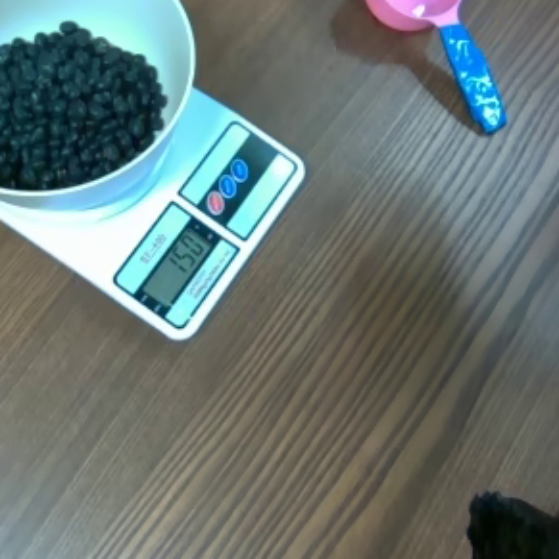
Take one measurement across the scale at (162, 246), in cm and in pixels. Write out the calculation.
Actual size ≈ 15.0 cm
Edges: (80, 273), (204, 95)
Size in the image = sqrt((204 - 80)^2 + (273 - 95)^2) = 217 px
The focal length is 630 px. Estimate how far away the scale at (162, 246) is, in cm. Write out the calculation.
Depth = focal length * actual size / size in the image = 630 * 15.0 / 217 = 43.5 cm
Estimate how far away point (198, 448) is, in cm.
39.5
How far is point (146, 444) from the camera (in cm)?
39.5
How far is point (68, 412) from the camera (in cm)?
39.9
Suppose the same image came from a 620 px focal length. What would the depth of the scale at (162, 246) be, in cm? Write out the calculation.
Depth = focal length * actual size / size in the image = 620 * 15.0 / 217 = 42.9 cm
